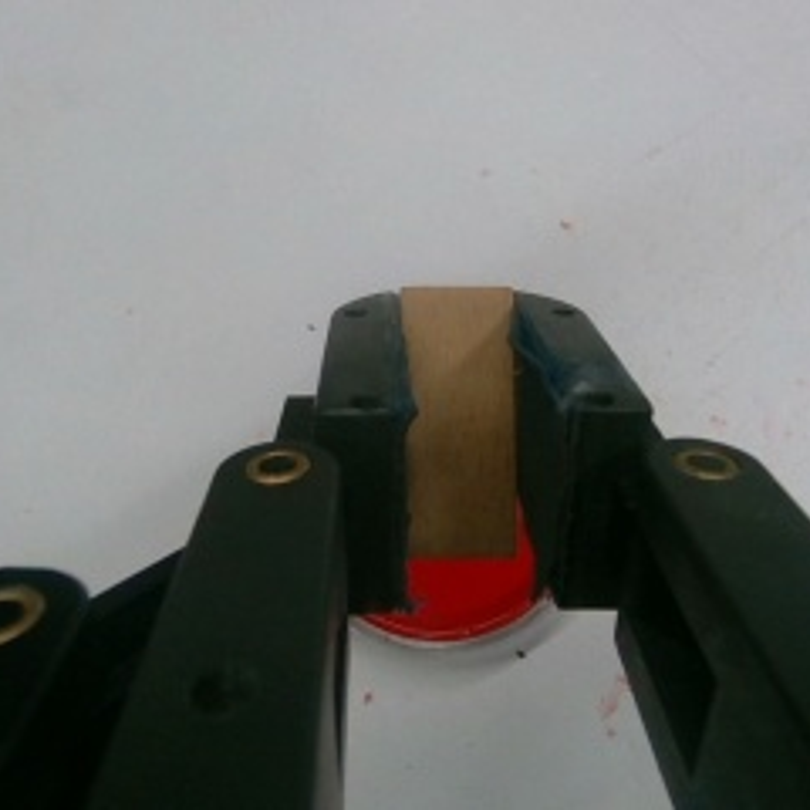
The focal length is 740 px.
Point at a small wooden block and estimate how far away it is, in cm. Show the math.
Pixel: (457, 315)
Endpoints: (457, 287), (464, 553)
Apparent size = √((464 − 457)² + (553 − 287)²) = 266 px
Real size ≈ 3.9 cm
Depth = focal length × real size ÷ apparent size = 740 × 3.9 ÷ 266 = 10.8 cm
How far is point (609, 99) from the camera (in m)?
0.241
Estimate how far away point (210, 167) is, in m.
0.251
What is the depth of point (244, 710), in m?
0.050
